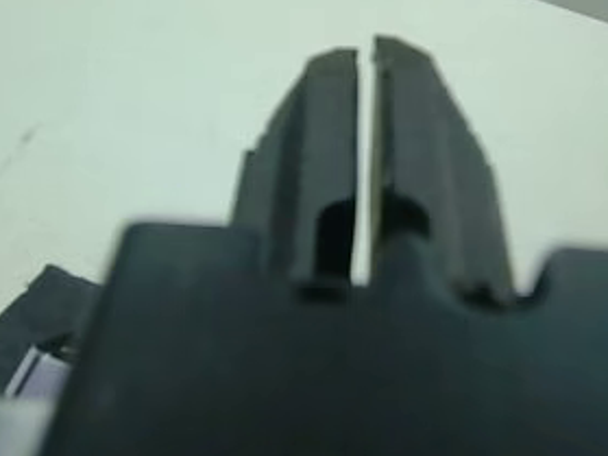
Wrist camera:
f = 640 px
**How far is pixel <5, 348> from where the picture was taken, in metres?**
0.151 m, roughly.

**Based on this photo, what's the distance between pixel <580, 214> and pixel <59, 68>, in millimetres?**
Best guess: 277 mm.

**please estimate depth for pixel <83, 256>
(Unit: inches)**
8.5 in.

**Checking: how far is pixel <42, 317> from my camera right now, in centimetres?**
Roughly 16.0 cm.

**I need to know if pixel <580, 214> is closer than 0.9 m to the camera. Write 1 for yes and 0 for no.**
1

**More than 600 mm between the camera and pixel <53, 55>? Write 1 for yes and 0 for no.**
0

